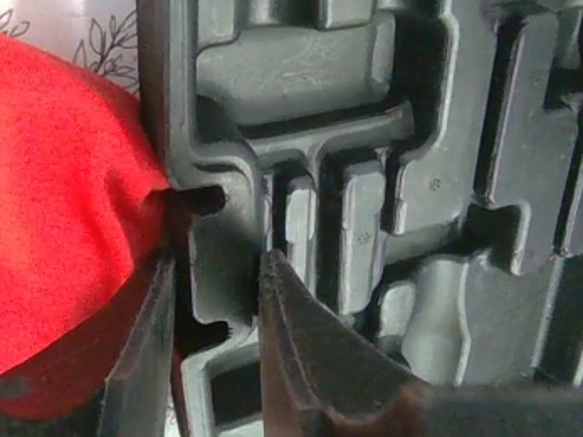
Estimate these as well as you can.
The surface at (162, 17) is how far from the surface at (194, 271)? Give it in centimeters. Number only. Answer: 5.4
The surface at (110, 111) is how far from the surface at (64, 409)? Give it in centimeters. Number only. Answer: 8.2
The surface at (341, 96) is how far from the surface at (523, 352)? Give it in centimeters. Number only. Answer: 12.1
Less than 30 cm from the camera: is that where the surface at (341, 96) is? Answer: Yes.
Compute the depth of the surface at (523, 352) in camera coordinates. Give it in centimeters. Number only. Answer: 22.6
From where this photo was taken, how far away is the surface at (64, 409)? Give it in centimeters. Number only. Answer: 6.1
